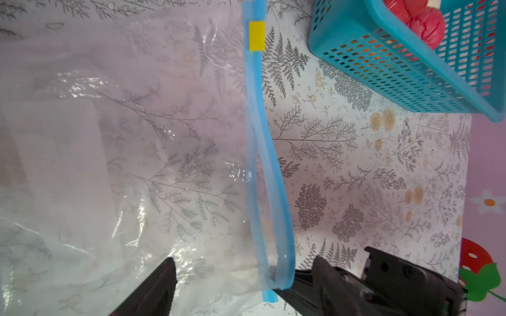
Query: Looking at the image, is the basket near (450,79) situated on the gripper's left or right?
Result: right
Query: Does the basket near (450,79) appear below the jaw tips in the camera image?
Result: no
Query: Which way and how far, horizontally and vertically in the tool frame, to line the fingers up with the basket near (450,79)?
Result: 228 mm right, 80 mm up
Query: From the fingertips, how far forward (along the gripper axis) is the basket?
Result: approximately 150 mm
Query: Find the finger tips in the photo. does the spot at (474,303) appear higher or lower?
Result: lower
